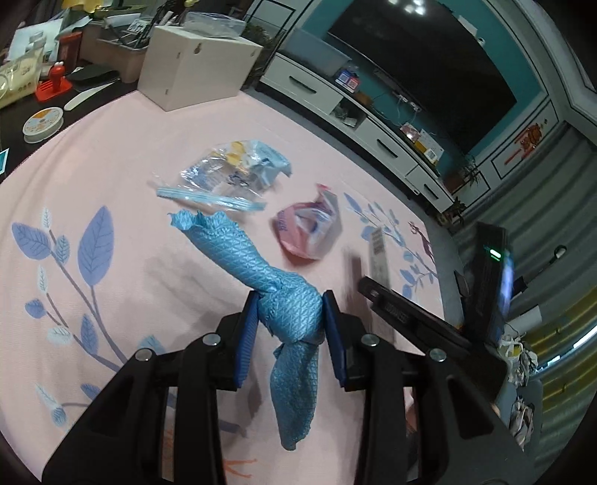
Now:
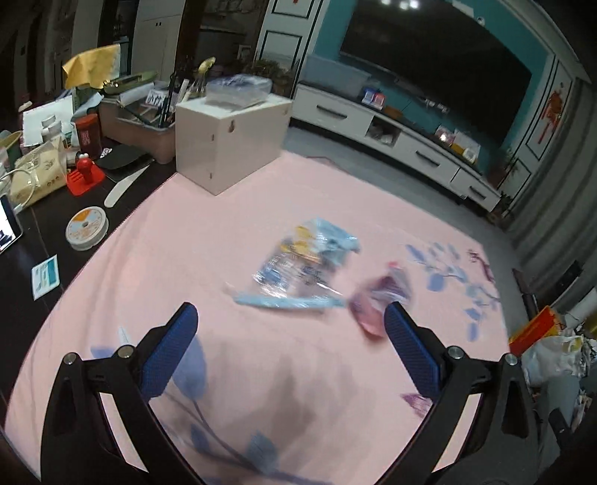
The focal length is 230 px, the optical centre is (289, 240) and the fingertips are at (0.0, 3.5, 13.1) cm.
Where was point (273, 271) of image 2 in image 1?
[200, 173]
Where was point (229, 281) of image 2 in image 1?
[158, 176]
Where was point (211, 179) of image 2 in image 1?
[166, 95]
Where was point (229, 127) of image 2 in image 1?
[195, 49]
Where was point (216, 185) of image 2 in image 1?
[169, 102]
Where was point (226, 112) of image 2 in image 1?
[196, 36]
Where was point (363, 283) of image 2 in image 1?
[290, 205]
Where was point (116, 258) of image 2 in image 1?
[60, 148]
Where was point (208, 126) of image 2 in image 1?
[176, 45]
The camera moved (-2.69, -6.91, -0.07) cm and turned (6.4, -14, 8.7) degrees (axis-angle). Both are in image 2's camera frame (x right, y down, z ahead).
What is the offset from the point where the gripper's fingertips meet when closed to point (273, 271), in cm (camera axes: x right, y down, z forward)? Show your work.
In image 1: (200, 173)
Lens distortion: small
Corrected for the turn = (200, 173) rotated by (-6.4, 14, -8.7) degrees = (255, 212)
Parallax in y = 212 - 271 = -59 px
Pixels from centre = 212 - 240 = -28 px
Depth = (focal length * move down - pixels from centre * move ahead) / parallax = (230 * (-6.91) - (-28) * (-0.07)) / (-59) = (-1589.3 - 1.96) / (-59) = -1591.26 / (-59) = 27.0 cm
Right of the camera = (x - centre x) * depth / focal length = (273 - 289) * 27.0 / 230 = -1.9 cm
Down from the camera = (y - centre y) * depth / focal length = (271 - 240) * 27.0 / 230 = 3.6 cm
From the fingertips = (right, down, depth) - fingertips = (-1.9, 3.6, 27.0) - (0.0, 3.5, 13.1) = (-1.9, 0.1, 13.9) cm
Would closing now pinch that exact spot? no
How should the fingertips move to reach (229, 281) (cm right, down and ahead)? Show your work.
In image 1: (158, 176)
Lens distortion: too large to triangulate
Estimated depth ~ 24.5 cm
Right of the camera ~ -6.6 cm
Down from the camera ~ 4.5 cm
From the fingertips = (right, down, depth) - fingertips = (-6.6, 4.5, 24.5) - (0.0, 3.5, 13.1) = (-6.6, 1.0, 11.4) cm
Would closing now pinch that exact spot? no
